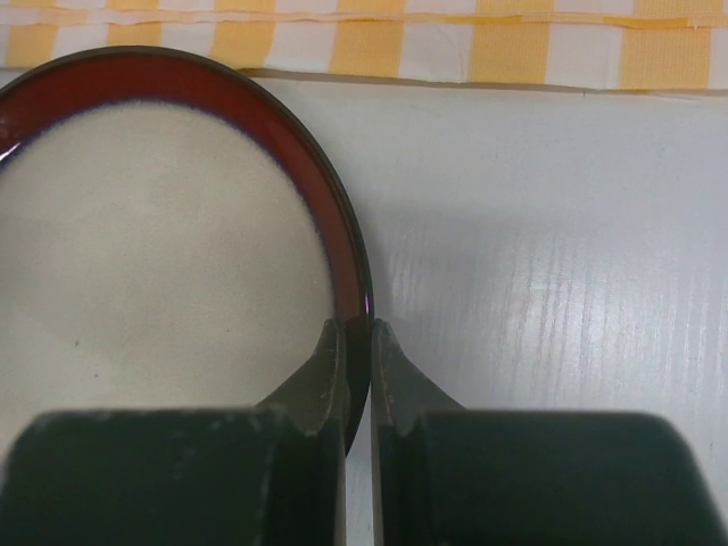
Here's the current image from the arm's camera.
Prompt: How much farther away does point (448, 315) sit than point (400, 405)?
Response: 7.7 centimetres farther.

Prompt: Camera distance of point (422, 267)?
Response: I'd say 15.8 centimetres.

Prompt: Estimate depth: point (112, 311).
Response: I'd say 17.5 centimetres.

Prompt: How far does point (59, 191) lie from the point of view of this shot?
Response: It's 18.1 centimetres away.

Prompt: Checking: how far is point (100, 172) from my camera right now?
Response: Its depth is about 17.8 centimetres.

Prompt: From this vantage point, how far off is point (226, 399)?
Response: It's about 16.5 centimetres away.

